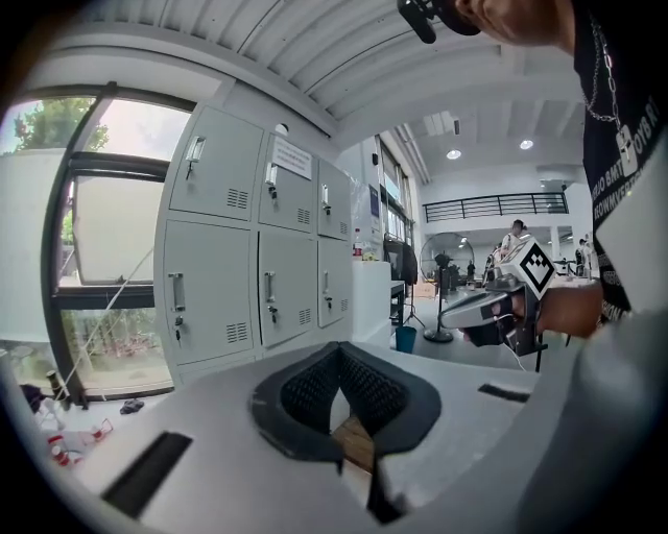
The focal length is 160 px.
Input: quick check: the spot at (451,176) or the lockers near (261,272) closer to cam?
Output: The lockers near (261,272) is closest.
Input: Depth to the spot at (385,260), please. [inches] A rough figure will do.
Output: Roughly 94 inches.
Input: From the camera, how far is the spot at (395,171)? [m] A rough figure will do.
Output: It's 4.29 meters away.
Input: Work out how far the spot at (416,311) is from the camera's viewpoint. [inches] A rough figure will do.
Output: Depth: 114 inches.
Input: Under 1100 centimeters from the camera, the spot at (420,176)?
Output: Yes
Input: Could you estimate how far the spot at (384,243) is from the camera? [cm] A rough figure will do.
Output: That's 241 centimeters.
